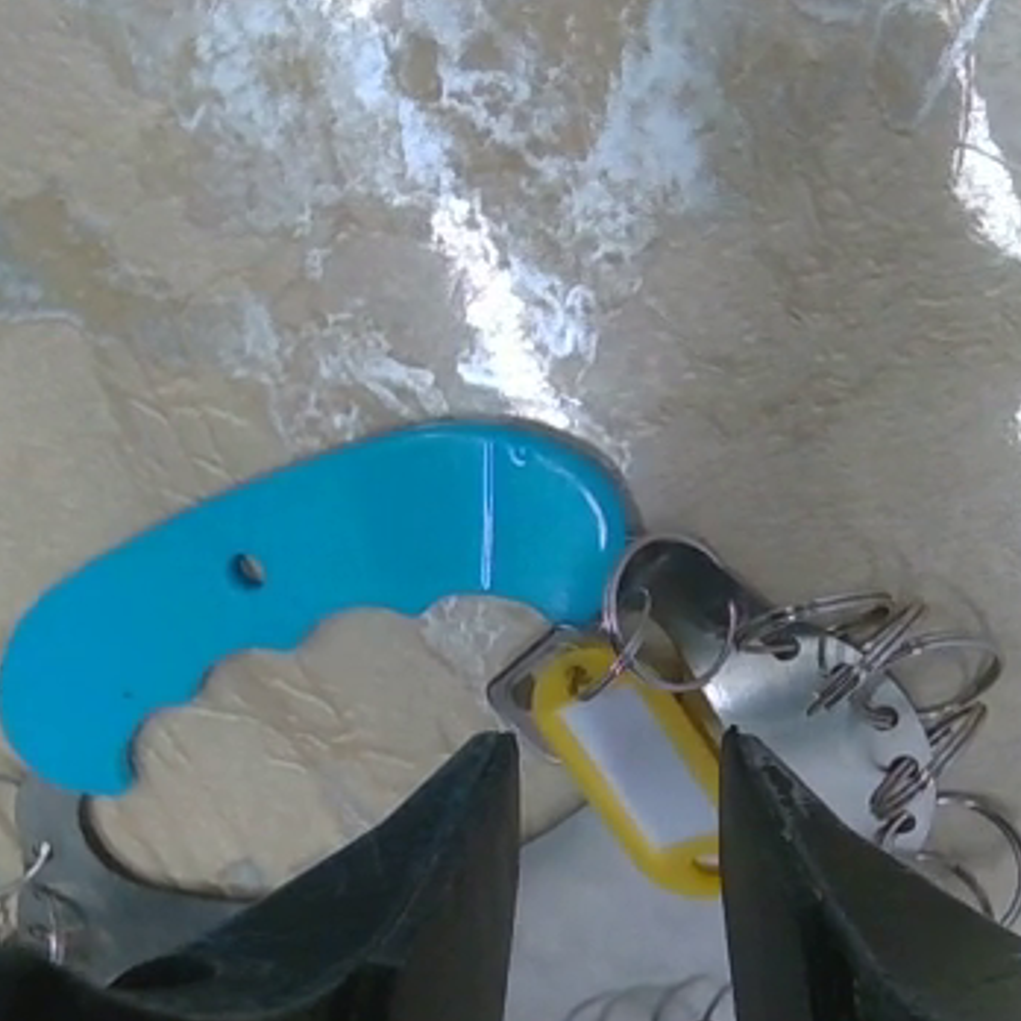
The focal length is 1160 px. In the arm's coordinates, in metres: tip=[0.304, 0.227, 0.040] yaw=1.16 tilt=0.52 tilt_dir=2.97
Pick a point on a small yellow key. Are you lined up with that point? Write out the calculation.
Small yellow key: pixel (643, 764)
Going straight down, the gripper lands at: (637, 676)
Offset right in the picture ≈ 0.001 m
Offset up in the picture ≈ -0.015 m
Picture right, in the arm's axes = (cos(yaw), sin(yaw)) = (cos(1.16), sin(1.16)) = (0.399, 0.917)
Picture up, in the arm's axes = (-sin(yaw), cos(yaw)) = (-0.917, 0.399)
Move = offset right × picture right + offset up × picture up = 0.001 × (0.399, 0.917) + (-0.015) × (-0.917, 0.399) = (0.014, -0.005) m
Goal = tip + move = (0.304, 0.227) + (0.014, -0.005) = (0.318, 0.222) m
Length of the move = √(0.014² + (-0.005)²) = 0.015 m
Lined up (within 0.02 m)? 0.015 < 0.02, so yes
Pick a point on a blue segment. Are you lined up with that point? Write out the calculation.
Blue segment: pixel (409, 520)
Going straight down, the gripper lands at: (637, 676)
Offset right in the picture ≈ -0.034 m
Offset up in the picture ≈ 0.022 m
Picture right, in the arm's axes = (cos(yaw), sin(yaw)) = (cos(1.16), sin(1.16)) = (0.399, 0.917)
Picture up, in the arm's axes = (-sin(yaw), cos(yaw)) = (-0.917, 0.399)
Move = offset right × picture right + offset up × picture up = -0.034 × (0.399, 0.917) + 0.022 × (-0.917, 0.399) = (-0.034, -0.022) m
Goal = tip + move = (0.304, 0.227) + (-0.034, -0.022) = (0.270, 0.205) m
Length of the move = √((-0.034)² + (-0.022)²) = 0.040 m
Lined up (within 0.02 m)? 0.040 ≥ 0.02, so no
